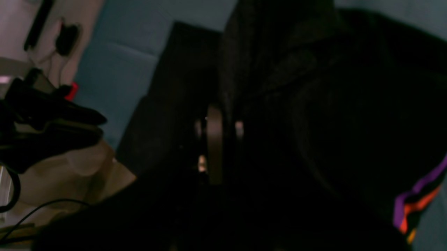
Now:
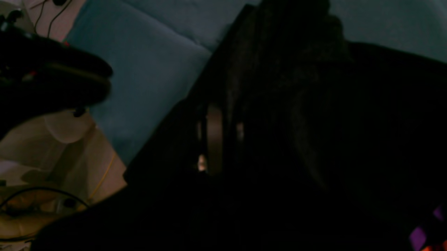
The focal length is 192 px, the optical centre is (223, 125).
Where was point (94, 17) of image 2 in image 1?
[90, 59]
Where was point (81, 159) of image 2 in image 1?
[103, 193]
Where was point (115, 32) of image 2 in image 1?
[105, 65]
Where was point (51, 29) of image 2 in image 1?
[61, 76]
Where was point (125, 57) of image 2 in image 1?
[113, 80]
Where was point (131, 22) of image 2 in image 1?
[115, 54]
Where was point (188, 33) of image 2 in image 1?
[151, 51]
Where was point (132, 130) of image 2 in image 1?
[122, 129]
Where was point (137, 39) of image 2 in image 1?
[120, 65]
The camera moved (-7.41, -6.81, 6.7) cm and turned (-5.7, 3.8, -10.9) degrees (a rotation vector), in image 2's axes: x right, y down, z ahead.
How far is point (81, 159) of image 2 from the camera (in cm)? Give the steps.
In image 1: (103, 193)
Lens distortion: small
Corrected for the turn = (103, 193) rotated by (5.7, -3.8, 10.9) degrees = (78, 150)
Disparity in y = 150 − 159 = -9 px, too small to triangulate
Depth by eye ≈ 161.9 cm
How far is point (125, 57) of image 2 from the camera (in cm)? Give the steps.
In image 1: (113, 80)
Lens distortion: small
Corrected for the turn = (113, 80) rotated by (5.7, -3.8, 10.9) degrees = (105, 34)
Disparity in y = 34 − 57 = -23 px
Pixels from centre = 34 − 125 = -91 px
Depth = (focal length × move down − pixels from centre × move ahead) ÷ disparity = (192 × (-6.81) − (-91) × 6.7) ÷ (-23) = (-1307.52 − (-609.7)) ÷ (-23) = -697.82 ÷ (-23) = 30.3 cm
